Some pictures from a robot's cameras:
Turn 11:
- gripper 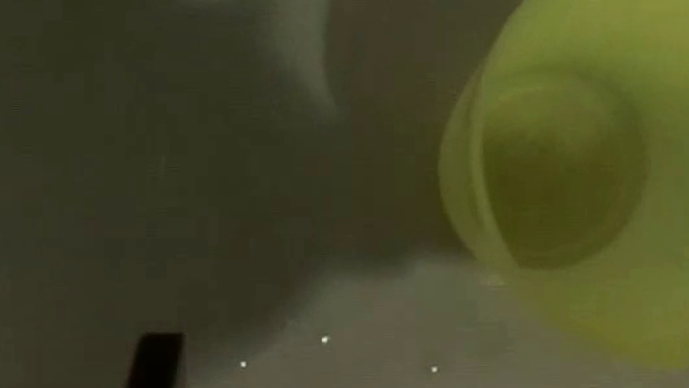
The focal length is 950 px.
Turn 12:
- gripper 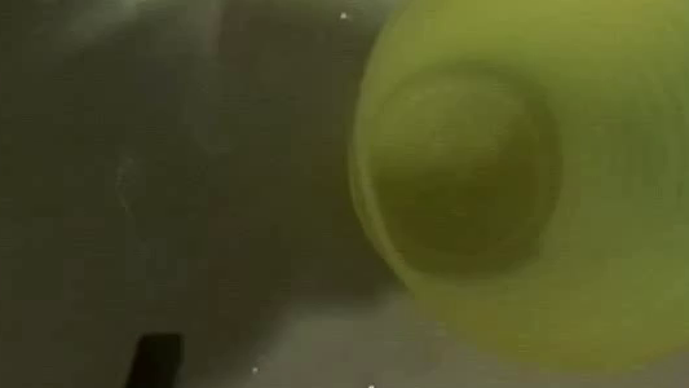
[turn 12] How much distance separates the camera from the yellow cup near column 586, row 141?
Around 0.218 m.
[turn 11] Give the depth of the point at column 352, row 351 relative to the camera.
Around 0.245 m.
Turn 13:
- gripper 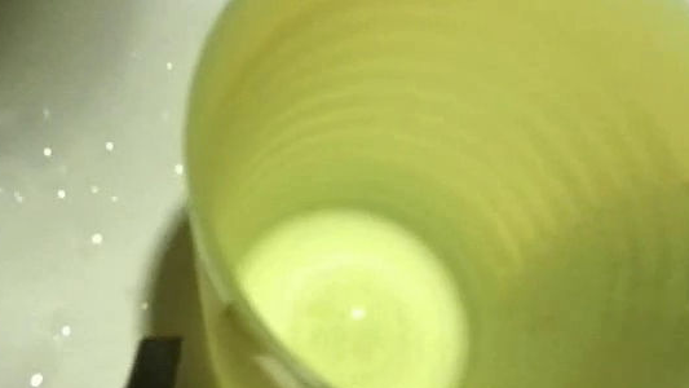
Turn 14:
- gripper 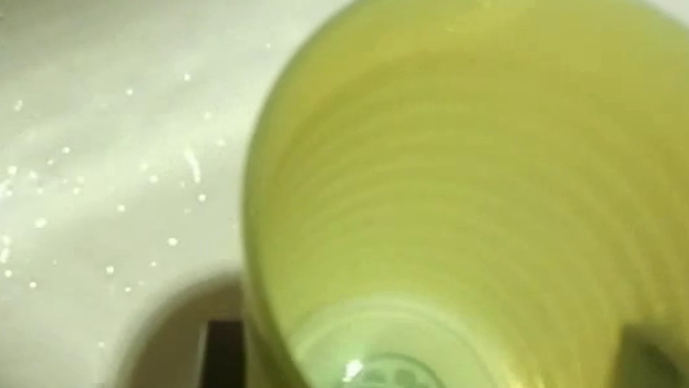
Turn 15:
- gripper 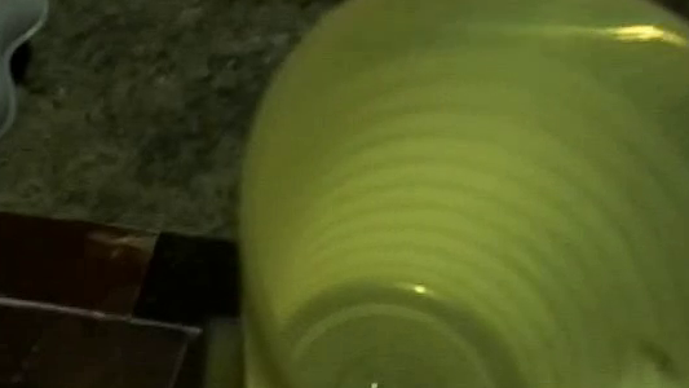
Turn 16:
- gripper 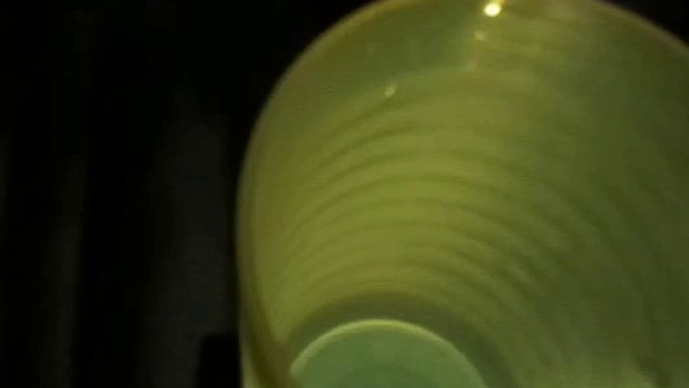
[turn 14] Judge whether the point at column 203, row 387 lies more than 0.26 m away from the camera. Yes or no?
No.
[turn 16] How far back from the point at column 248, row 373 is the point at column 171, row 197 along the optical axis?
Around 0.136 m.
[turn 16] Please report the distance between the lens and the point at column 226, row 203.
Around 0.265 m.
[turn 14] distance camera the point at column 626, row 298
Around 0.163 m.
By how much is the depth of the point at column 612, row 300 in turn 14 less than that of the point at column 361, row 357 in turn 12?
0.071 m.
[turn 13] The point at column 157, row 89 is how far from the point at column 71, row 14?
Around 0.025 m.
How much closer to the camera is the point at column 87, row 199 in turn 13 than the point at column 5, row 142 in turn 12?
0.036 m.
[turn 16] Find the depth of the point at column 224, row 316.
Around 0.265 m.
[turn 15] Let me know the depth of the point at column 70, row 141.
Around 0.403 m.
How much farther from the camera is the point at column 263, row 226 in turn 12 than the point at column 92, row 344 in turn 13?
0.054 m.
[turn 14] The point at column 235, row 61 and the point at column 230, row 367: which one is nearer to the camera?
The point at column 230, row 367.
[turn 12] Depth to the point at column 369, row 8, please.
Around 0.240 m.
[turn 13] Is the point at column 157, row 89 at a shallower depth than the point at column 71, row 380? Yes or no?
No.
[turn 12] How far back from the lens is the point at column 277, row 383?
Around 0.233 m.
